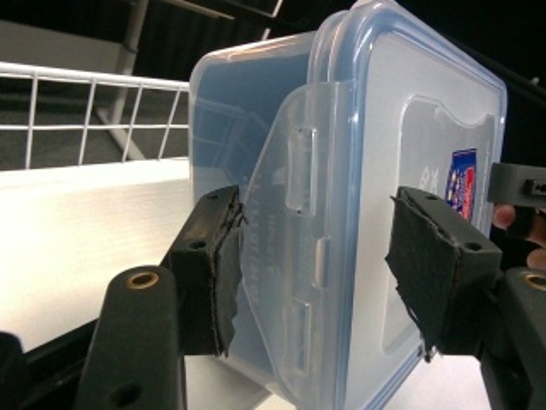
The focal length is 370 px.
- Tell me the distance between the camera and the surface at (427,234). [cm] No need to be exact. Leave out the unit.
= 8
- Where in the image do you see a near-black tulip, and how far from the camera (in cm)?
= Near-black tulip not visible.
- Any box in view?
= Yes.
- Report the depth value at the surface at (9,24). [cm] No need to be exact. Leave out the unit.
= 133
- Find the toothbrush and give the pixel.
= Not in the image.
